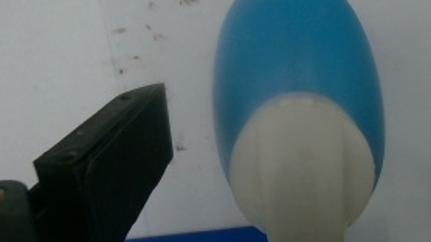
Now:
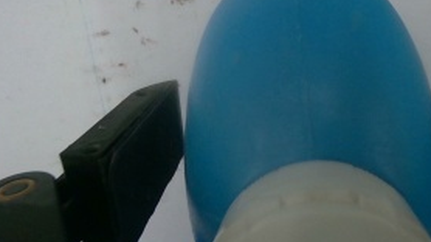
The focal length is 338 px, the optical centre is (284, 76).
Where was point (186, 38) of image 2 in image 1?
[193, 33]
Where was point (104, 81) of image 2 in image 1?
[121, 72]
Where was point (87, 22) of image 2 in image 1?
[106, 21]
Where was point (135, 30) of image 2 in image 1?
[148, 27]
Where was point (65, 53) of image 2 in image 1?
[87, 48]
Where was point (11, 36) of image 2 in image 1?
[39, 34]
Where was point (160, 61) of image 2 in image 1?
[170, 54]
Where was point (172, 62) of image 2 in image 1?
[181, 55]
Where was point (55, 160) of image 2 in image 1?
hidden
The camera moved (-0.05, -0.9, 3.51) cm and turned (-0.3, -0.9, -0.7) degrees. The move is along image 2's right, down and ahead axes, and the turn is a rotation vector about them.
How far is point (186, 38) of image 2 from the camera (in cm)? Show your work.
Same point in image 1: (193, 33)
Lens distortion: small
Without the rotation = (193, 33) rotated by (0.3, 0.9, 0.7) degrees = (199, 30)
Disparity in x = 199 - 186 = 13 px
Pixels from centre = 199 - 284 = -85 px
Depth = (focal length × move right - pixels from centre × move ahead) / disparity = (338 × (-0.05) - (-85) × 3.51) / 13 = (-16.9 - (-298.35)) / 13 = 281.45 / 13 = 21.6 cm
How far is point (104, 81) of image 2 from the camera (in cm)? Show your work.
Same point in image 1: (121, 72)
Lens distortion: small
Without the rotation = (121, 72) rotated by (0.3, 0.9, 0.7) degrees = (128, 68)
Disparity in x = 128 - 104 = 24 px
Pixels from centre = 128 - 284 = -156 px
Depth = (focal length × move right - pixels from centre × move ahead) / disparity = (338 × (-0.05) - (-156) × 3.51) / 24 = (-16.9 - (-547.56)) / 24 = 530.66 / 24 = 22.1 cm
